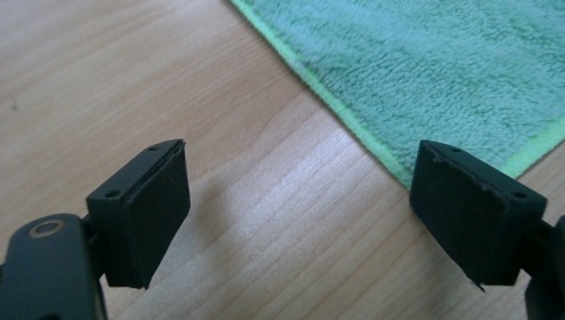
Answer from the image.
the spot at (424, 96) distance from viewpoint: 12 centimetres
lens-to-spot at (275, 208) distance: 11 centimetres
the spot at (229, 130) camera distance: 12 centimetres
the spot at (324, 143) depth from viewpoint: 12 centimetres
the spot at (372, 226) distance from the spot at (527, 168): 6 centimetres
